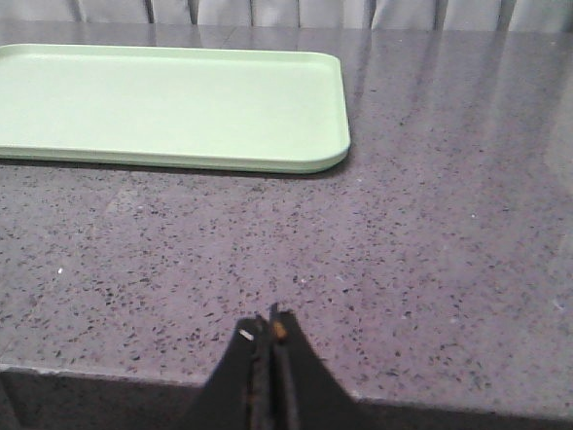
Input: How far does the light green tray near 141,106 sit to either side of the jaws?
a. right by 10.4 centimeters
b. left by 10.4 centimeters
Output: b
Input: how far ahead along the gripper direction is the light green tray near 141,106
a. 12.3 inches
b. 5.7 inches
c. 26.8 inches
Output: a
